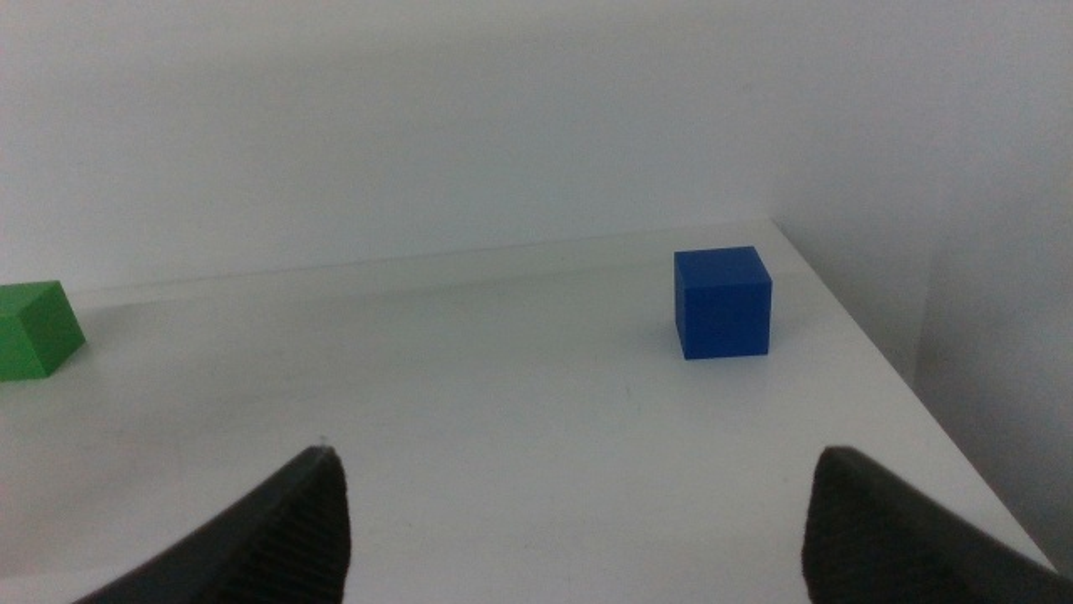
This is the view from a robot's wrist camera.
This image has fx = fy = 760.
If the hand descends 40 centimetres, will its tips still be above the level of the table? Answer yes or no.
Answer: No.
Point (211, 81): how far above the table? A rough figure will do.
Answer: Approximately 16 centimetres.
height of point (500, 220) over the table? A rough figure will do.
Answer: Approximately 3 centimetres.
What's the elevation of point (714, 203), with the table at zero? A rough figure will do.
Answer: Approximately 2 centimetres.
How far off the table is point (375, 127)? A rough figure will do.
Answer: Approximately 11 centimetres.
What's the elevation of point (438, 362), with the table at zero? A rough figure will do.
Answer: Approximately 0 centimetres.
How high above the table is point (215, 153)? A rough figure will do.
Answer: Approximately 11 centimetres.
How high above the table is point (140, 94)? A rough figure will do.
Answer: Approximately 16 centimetres.
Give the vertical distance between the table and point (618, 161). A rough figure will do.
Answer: Approximately 7 centimetres.
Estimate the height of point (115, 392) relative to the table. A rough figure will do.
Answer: Approximately 0 centimetres.
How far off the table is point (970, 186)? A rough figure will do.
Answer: Approximately 3 centimetres.
